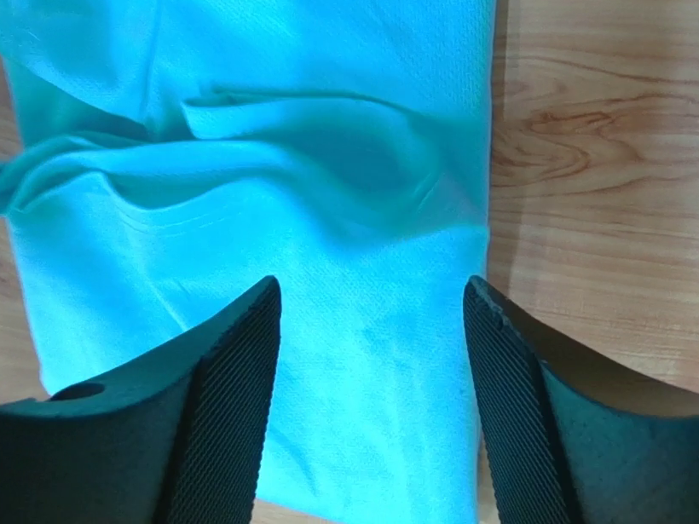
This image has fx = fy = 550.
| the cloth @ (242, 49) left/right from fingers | left 5cm |
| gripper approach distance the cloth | 8cm |
